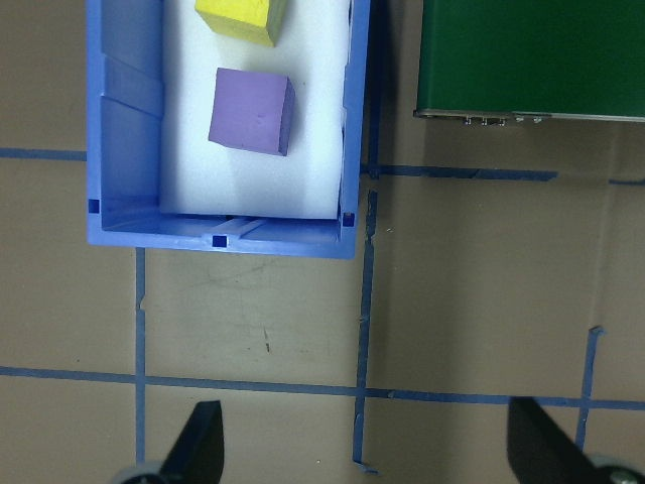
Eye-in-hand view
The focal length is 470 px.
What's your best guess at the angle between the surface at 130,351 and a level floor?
0°
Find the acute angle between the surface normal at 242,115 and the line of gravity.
1°
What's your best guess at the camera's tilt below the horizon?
82°
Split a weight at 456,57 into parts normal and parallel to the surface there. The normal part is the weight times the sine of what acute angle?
88°
